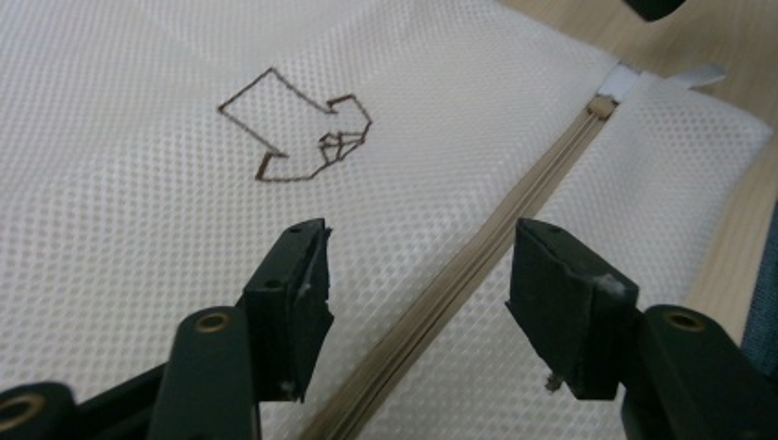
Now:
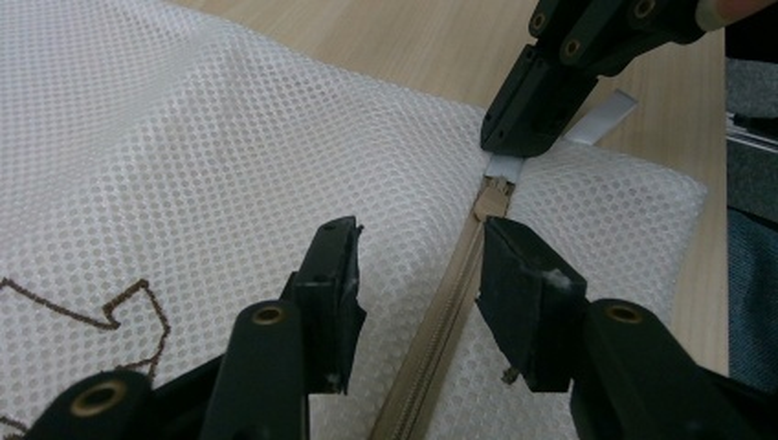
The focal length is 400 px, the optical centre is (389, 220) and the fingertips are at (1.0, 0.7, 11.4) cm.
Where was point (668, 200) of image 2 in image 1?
[740, 131]
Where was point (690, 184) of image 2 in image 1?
[761, 124]
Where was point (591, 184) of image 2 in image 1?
[681, 110]
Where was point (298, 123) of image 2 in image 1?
[456, 35]
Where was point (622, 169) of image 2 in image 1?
[707, 104]
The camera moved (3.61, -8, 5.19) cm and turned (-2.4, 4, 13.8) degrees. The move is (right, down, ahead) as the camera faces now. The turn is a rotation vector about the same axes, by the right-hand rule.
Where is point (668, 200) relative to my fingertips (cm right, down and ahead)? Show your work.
Same point in image 1: (740, 131)
Lens distortion: small
Without the rotation = (740, 131) rotated by (2.4, -4, -13.8) degrees = (667, 44)
Parallax in y = 44 - 200 = -156 px
Pixels from centre = 44 - 220 = -176 px
Depth = (focal length × move down - pixels from centre × move ahead) / parallax = (400 × (-8) - (-176) × 5.19) / (-156) = (-3200 - (-913.44)) / (-156) = -2286.56 / (-156) = 14.7 cm
Right of the camera ≈ 10.4 cm
Down from the camera ≈ -0.7 cm
From the fingertips = (right, down, depth) - fingertips = (10.4, -0.7, 14.7) - (1.0, 0.7, 11.4) = (9.4, -1.4, 3.3) cm
Between the fingers? no
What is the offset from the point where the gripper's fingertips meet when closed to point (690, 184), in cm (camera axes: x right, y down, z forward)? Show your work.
Same point in image 1: (761, 124)
Lens distortion: small
Without the rotation = (761, 124) rotated by (2.4, -4, -13.8) degrees = (684, 33)
Parallax in y = 33 - 184 = -151 px
Pixels from centre = 33 - 220 = -187 px
Depth = (focal length × move down - pixels from centre × move ahead) / parallax = (400 × (-8) - (-187) × 5.19) / (-151) = (-3200 - (-970.53)) / (-151) = -2229.47 / (-151) = 14.8 cm
Right of the camera ≈ 11.3 cm
Down from the camera ≈ -1.4 cm
From the fingertips = (right, down, depth) - fingertips = (11.3, -1.4, 14.8) - (1.0, 0.7, 11.4) = (10.3, -2.1, 3.4) cm
Between the fingers? no
